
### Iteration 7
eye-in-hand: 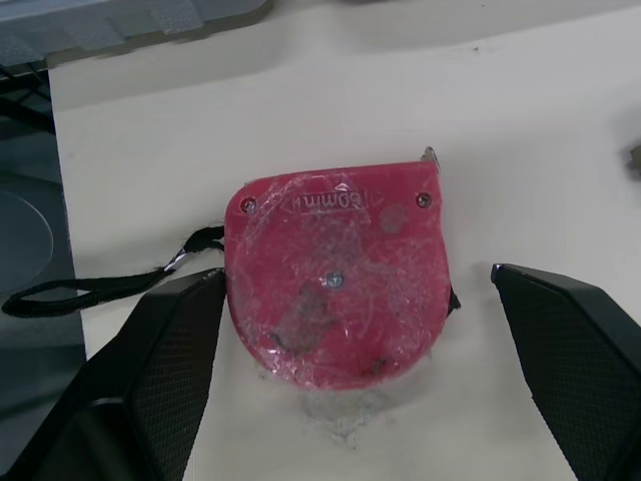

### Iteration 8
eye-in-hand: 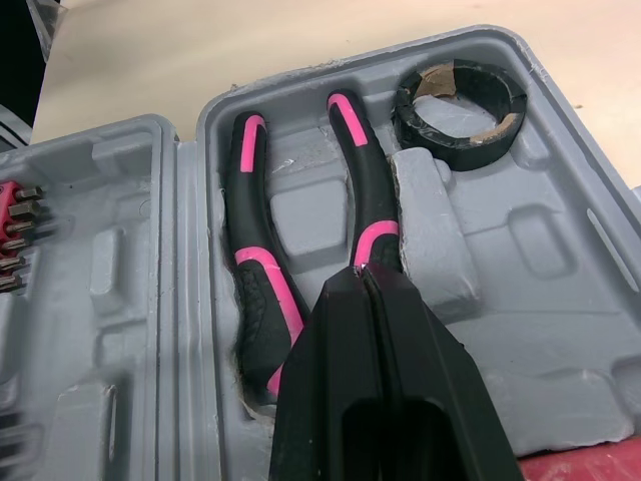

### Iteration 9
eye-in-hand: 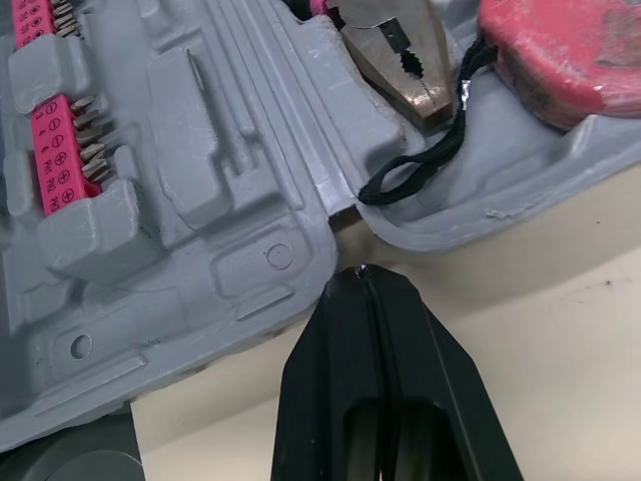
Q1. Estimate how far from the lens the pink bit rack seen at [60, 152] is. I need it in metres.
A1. about 0.131 m

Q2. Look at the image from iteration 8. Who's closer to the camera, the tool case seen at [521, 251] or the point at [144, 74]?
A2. the tool case seen at [521, 251]

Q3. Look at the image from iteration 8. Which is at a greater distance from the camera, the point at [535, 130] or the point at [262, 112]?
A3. the point at [262, 112]

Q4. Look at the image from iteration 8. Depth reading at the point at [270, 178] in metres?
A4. about 0.145 m

